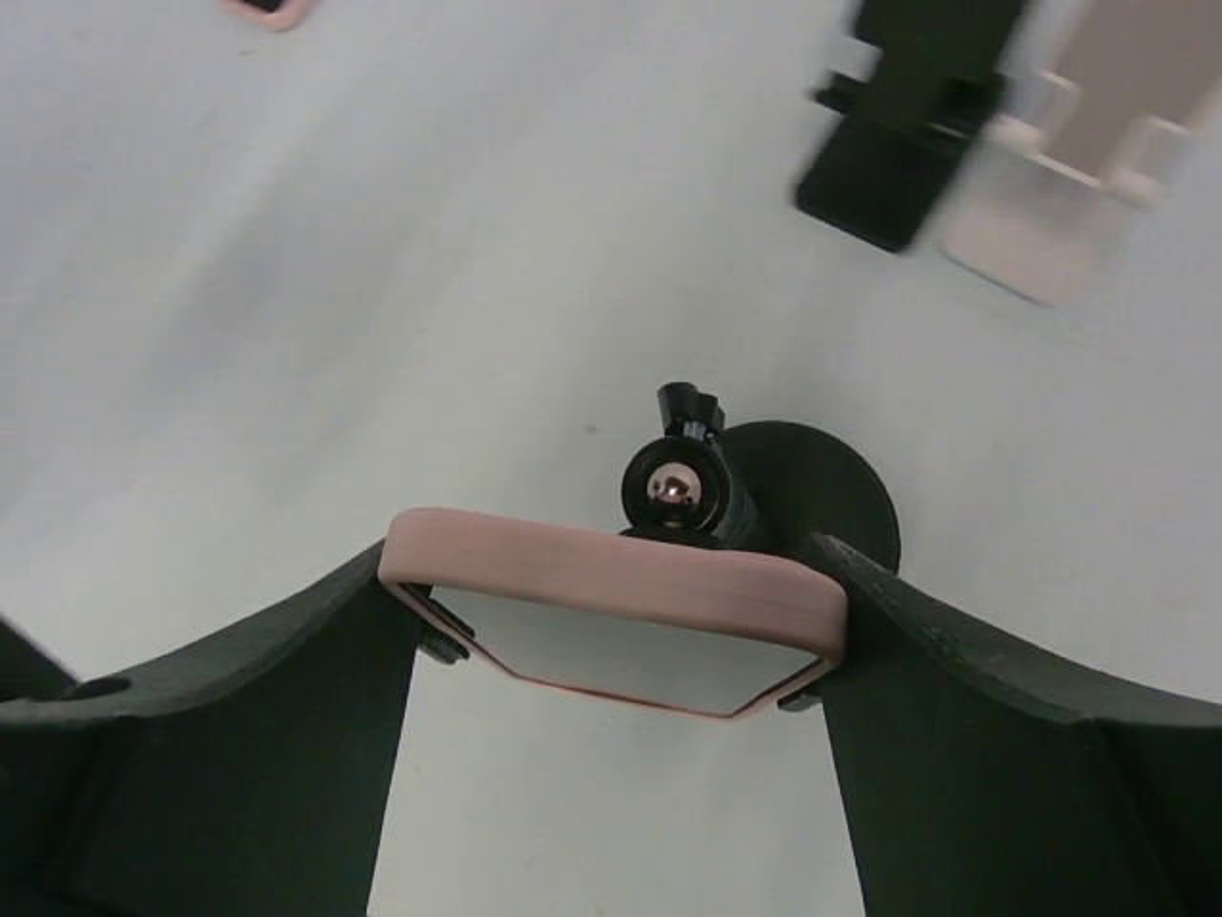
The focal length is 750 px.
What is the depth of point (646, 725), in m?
0.339
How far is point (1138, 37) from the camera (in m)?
0.282
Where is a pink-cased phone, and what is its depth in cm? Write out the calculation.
Position in the image: (642, 621)
Edges: (384, 585), (842, 651)
Size in pixels = sqrt((842 - 384)**2 + (651 - 585)**2) = 463 px
Actual size ~ 7.1 cm
Depth = focal length * actual size / size in pixels = 750 * 7.1 / 463 = 11.5 cm
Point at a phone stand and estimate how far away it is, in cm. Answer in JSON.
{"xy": [905, 132], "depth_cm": 33.4}
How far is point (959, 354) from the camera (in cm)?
35.8
